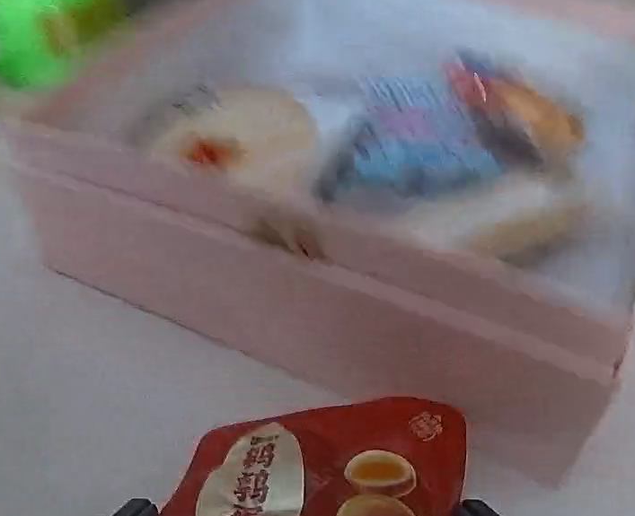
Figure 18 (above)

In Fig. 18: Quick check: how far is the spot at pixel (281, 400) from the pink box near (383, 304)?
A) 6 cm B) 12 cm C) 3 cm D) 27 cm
A
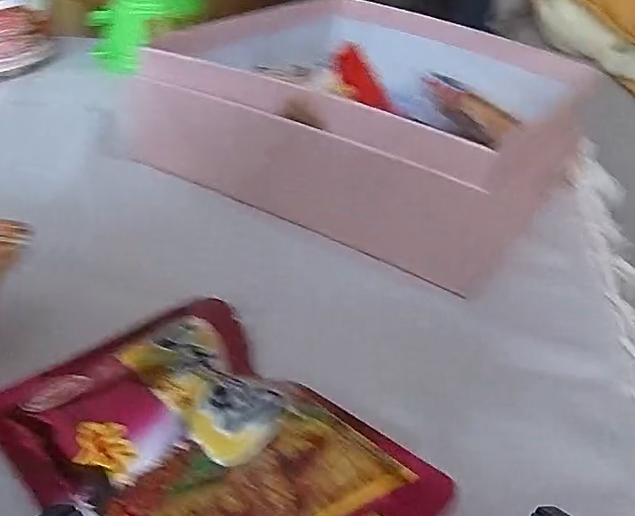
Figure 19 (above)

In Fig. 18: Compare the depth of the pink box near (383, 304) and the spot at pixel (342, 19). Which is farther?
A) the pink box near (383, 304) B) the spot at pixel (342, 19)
B
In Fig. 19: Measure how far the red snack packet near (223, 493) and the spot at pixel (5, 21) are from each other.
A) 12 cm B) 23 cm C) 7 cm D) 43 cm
D
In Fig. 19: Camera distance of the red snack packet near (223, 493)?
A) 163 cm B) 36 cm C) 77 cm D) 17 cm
D
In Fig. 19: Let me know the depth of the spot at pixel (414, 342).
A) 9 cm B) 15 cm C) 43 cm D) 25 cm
D
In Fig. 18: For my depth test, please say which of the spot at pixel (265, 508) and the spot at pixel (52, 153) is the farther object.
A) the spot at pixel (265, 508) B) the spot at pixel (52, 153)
B
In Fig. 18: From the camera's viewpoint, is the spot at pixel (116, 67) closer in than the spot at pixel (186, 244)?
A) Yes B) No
B
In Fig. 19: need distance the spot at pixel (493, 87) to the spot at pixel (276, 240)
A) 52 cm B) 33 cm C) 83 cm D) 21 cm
D
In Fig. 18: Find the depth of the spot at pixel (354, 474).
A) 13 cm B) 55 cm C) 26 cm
A
